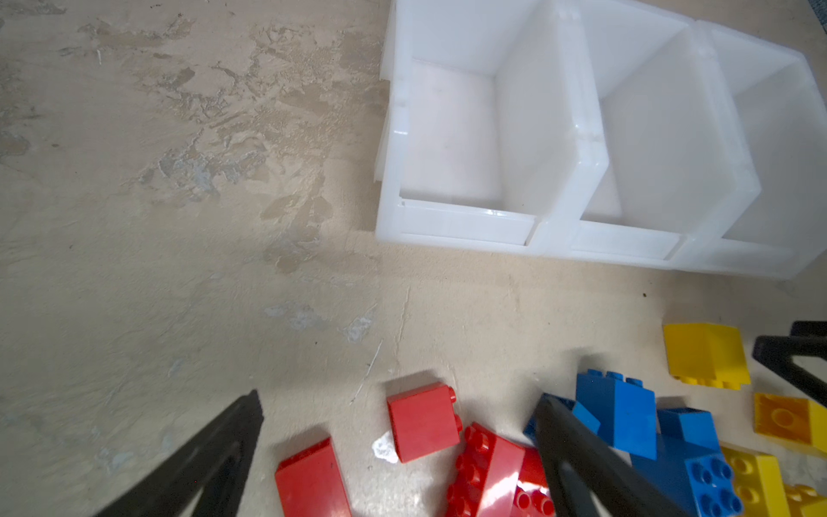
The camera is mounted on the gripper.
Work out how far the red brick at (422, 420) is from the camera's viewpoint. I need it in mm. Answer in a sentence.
The camera sees the red brick at (422, 420) at a depth of 175 mm.
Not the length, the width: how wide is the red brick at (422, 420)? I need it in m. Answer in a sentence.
The width across the red brick at (422, 420) works out to 0.040 m.
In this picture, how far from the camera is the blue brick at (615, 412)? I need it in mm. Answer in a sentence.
Measured from the camera, the blue brick at (615, 412) is 186 mm away.
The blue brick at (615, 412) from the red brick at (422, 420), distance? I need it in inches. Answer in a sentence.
The Euclidean distance from the blue brick at (615, 412) to the red brick at (422, 420) measures 4.9 in.
